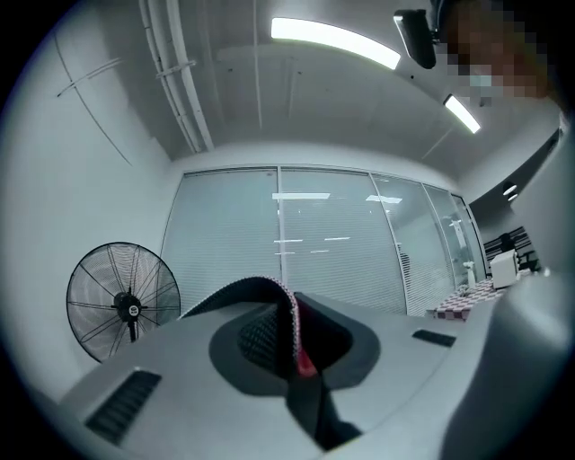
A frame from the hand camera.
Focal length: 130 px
the surface at (179, 128) depth (from camera) = 1.213 m
the surface at (216, 243) depth value = 0.969 m
measured depth of the surface at (343, 231) = 1.089 m
depth at the surface at (276, 234) = 1.036 m
